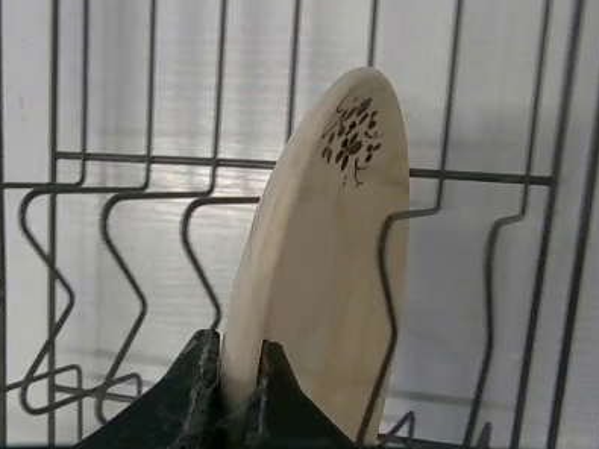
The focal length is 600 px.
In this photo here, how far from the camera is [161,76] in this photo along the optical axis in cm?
27.2

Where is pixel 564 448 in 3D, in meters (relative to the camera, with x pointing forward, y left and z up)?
(0.251, -0.113, -0.095)

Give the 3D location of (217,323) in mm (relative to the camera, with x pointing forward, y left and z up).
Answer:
(274, 38, -47)

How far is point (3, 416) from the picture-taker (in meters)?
0.299

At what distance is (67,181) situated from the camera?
284 millimetres

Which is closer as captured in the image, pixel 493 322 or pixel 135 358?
pixel 493 322

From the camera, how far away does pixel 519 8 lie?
0.245 m

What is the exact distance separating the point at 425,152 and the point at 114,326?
0.544 feet

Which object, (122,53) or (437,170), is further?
(122,53)

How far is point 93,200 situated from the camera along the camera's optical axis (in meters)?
0.282

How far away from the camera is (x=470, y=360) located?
256mm

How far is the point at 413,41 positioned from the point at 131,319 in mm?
177

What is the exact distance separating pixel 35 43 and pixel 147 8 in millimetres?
59

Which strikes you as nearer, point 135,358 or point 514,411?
point 514,411

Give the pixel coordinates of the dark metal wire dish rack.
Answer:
(150,160)

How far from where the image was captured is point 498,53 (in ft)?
0.811

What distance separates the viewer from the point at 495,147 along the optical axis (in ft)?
0.818

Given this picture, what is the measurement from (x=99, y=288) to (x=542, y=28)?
0.223 metres
